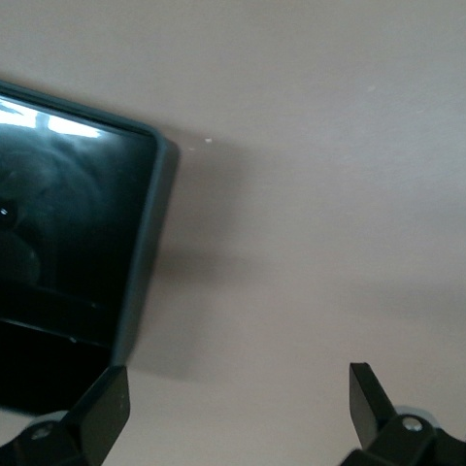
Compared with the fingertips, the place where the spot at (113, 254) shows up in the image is higher.
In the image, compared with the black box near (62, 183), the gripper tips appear lower.
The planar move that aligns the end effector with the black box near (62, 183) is 17.4 centimeters left and 8.5 centimeters up.
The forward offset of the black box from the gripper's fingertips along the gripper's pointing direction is 19.5 centimeters.
